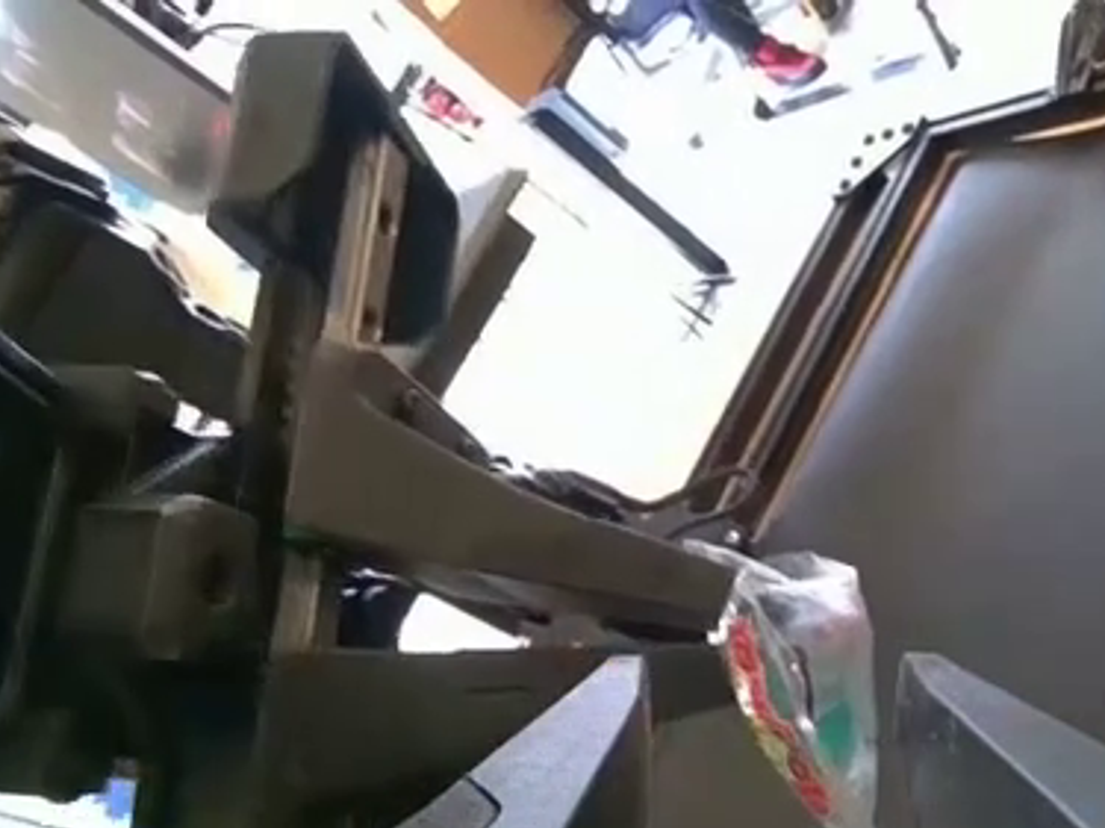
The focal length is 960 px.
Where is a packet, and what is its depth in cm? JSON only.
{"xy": [802, 693], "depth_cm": 12.6}
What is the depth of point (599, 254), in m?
2.83
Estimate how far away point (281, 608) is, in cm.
14.2
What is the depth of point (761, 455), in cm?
62.3
